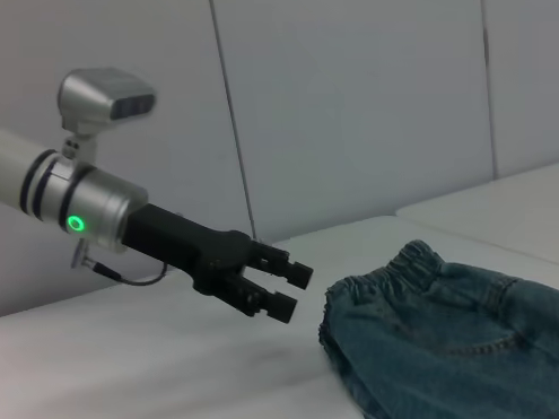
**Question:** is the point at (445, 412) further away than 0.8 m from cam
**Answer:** No

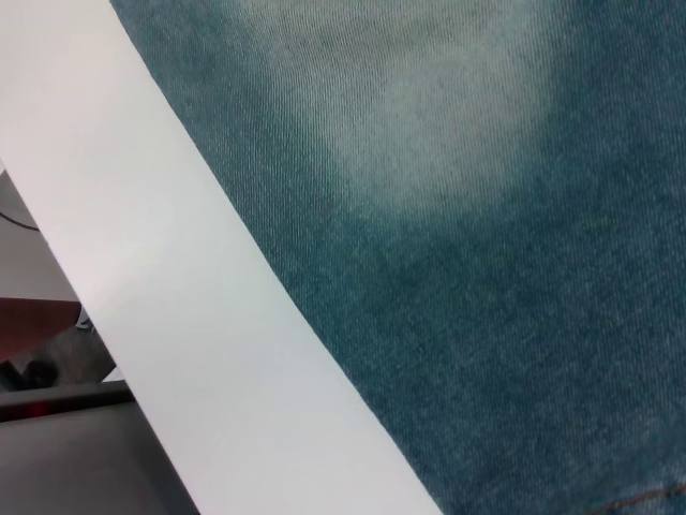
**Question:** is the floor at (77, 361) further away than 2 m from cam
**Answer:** No

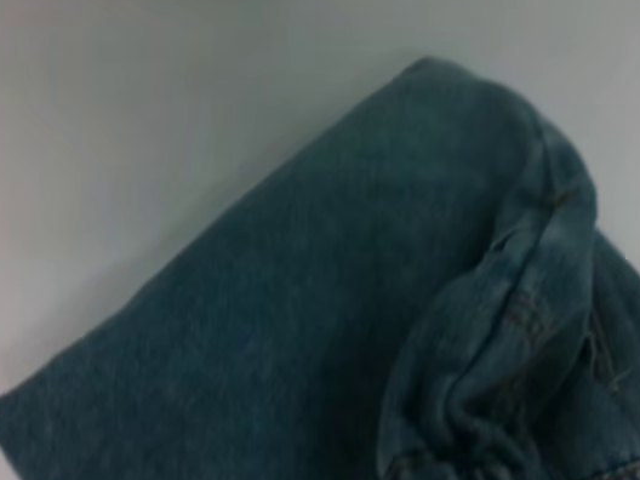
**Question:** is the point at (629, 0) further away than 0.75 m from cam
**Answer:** No

